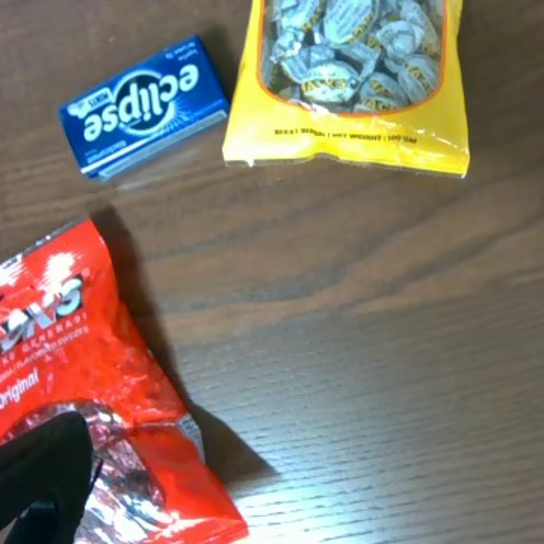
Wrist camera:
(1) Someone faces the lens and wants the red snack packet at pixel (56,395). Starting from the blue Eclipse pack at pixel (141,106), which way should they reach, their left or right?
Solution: Right
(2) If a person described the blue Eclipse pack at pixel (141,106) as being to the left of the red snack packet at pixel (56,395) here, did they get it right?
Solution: No
